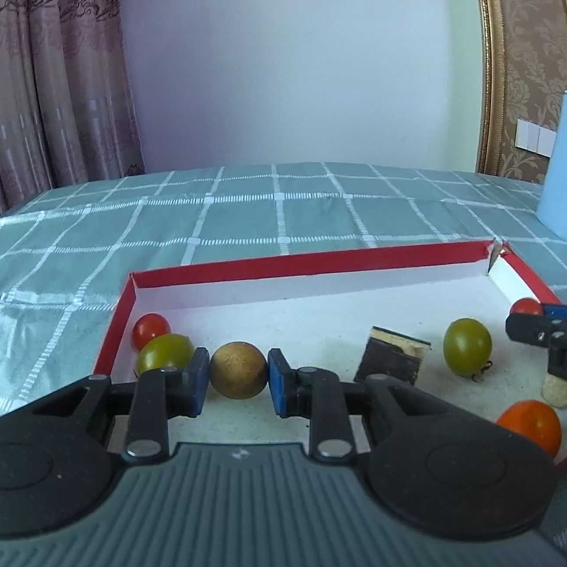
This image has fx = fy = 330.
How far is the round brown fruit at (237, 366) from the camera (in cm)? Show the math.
True size ≈ 2.7 cm
Edges: (235, 341), (240, 400)
Size in pixels = √((240 - 235)² + (400 - 341)²) = 59 px
Distance = focal length · true size / size in pixels = 330 · 2.7 / 59 = 15.1 cm
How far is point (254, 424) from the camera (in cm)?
16.3
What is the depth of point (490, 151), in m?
0.721
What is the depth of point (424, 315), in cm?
21.9
